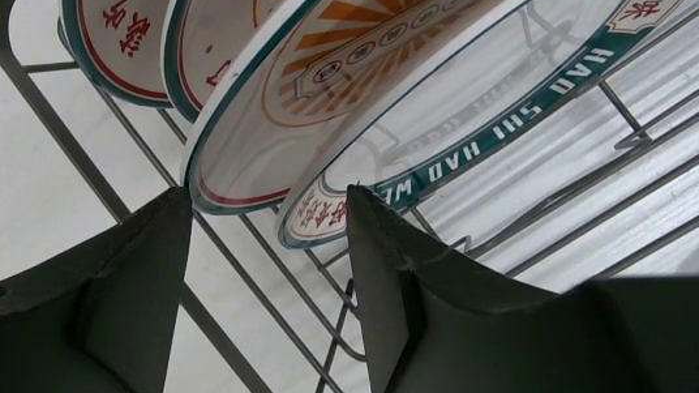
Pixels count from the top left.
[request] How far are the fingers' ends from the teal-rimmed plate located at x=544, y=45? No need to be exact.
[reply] Approximately 0.14 m
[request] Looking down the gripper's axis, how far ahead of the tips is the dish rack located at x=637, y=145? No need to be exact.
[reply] Approximately 0.08 m
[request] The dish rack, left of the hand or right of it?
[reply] Right
